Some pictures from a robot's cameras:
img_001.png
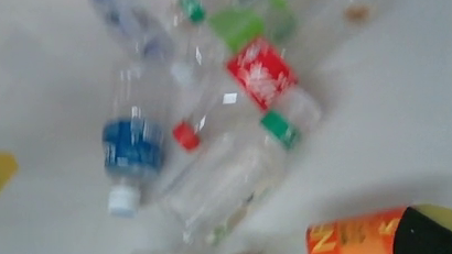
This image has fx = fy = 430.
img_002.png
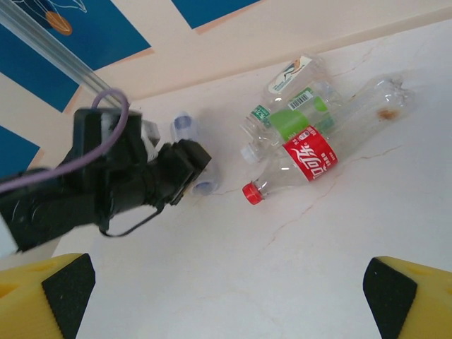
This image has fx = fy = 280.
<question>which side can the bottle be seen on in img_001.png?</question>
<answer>left</answer>
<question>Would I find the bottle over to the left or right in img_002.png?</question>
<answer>right</answer>
